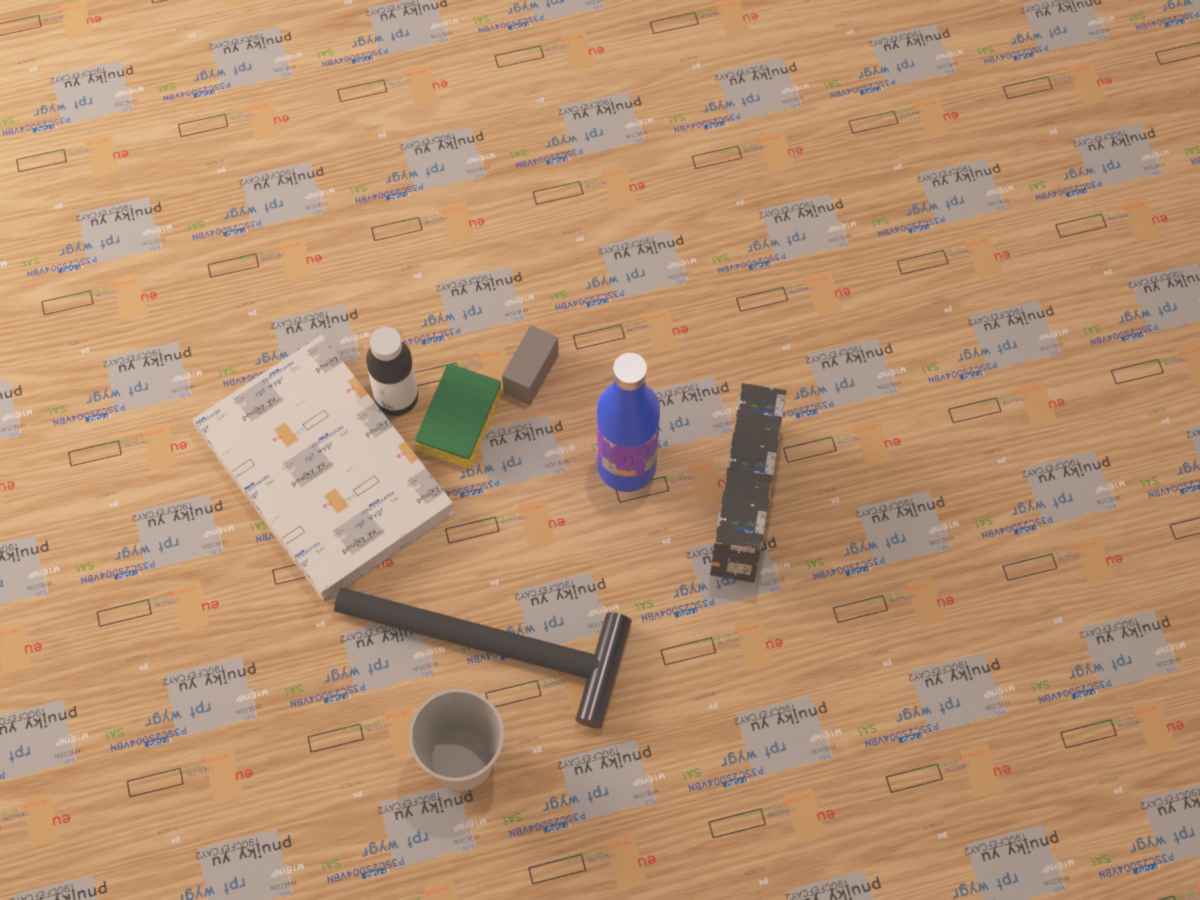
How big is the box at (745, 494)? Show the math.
True span ≈ 18.9 cm
Endpoints: (732, 578), (764, 386)
Span in the image = √((764 − 732)² + (578 − 386)²) = 195 px
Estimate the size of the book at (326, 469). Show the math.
True span ≈ 23.3 cm
Endpoints: (258, 377), (390, 555)
Span in the image = √((390 − 258)² + (555 − 377)²) = 222 px
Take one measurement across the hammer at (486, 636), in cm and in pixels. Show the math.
True span ≈ 28.2 cm
Endpoints: (337, 594), (616, 673)
Span in the image = √((616 − 337)² + (673 − 594)²) = 290 px
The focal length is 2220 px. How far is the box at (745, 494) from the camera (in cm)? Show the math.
Distance from the camera = focal length × true span / span in the image = 2220 × 18.9 / 195 = 215.2 cm
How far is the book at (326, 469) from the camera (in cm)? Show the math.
Distance from the camera = focal length × true span / span in the image = 2220 × 23.3 / 222 = 233.0 cm
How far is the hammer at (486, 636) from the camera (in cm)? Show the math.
Distance from the camera = focal length × true span / span in the image = 2220 × 28.2 / 290 = 215.9 cm
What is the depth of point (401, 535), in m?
2.181
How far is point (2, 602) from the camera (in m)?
2.183
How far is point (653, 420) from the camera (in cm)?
210.1
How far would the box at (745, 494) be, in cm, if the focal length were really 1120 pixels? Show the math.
Distance from the camera = focal length × true span / span in the image = 1120 × 18.9 / 195 = 108.6 cm
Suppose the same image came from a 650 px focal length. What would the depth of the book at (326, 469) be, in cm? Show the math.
Distance from the camera = focal length × true span / span in the image = 650 × 23.3 / 222 = 68.2 cm
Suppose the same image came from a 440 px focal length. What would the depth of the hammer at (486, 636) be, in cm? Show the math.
Distance from the camera = focal length × true span / span in the image = 440 × 28.2 / 290 = 42.8 cm
